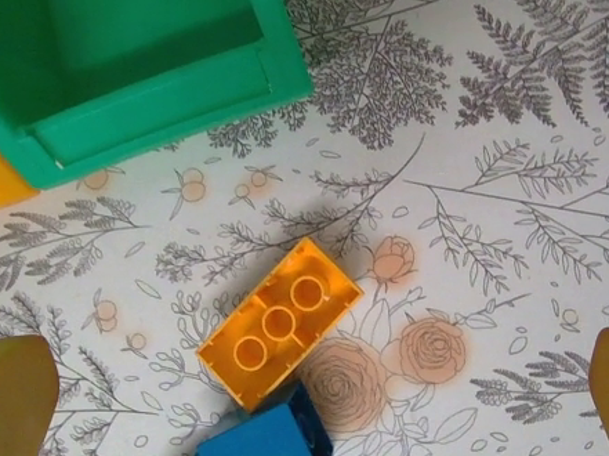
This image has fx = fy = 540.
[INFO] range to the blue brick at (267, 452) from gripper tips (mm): 124
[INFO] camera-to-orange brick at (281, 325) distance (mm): 212
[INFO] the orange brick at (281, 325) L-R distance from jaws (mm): 15 left
